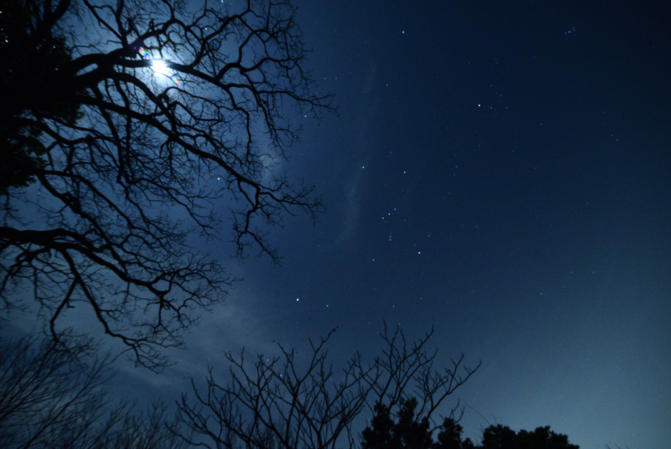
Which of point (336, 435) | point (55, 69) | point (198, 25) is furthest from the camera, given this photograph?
point (198, 25)

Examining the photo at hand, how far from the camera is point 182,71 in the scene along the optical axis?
201 inches

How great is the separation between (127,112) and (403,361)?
5.63m

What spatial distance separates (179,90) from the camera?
17.7 feet

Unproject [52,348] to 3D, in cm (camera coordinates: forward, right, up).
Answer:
(506, -519, -227)

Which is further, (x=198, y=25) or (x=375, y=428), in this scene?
(x=198, y=25)

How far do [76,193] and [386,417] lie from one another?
6259mm

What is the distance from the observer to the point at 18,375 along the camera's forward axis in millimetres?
8242

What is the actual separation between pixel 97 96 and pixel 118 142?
0.76m

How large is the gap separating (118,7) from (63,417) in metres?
11.6

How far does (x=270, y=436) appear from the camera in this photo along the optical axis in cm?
288

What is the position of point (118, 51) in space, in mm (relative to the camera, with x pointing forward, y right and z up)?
(4484, -3518, 2805)

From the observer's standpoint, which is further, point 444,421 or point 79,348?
point 79,348

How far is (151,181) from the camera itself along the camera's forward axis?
500 centimetres

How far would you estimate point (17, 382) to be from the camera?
8.12 m

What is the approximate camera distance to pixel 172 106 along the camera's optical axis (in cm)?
514

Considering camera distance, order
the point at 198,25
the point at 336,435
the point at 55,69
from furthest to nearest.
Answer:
the point at 198,25
the point at 55,69
the point at 336,435

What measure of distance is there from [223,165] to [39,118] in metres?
2.72

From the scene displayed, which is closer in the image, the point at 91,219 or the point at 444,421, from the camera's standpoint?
the point at 444,421

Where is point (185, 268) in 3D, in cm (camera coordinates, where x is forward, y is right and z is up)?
(562, -306, -90)

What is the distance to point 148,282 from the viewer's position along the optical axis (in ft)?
17.8

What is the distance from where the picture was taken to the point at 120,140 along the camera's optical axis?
14.9 feet

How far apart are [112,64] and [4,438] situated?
34.6 feet
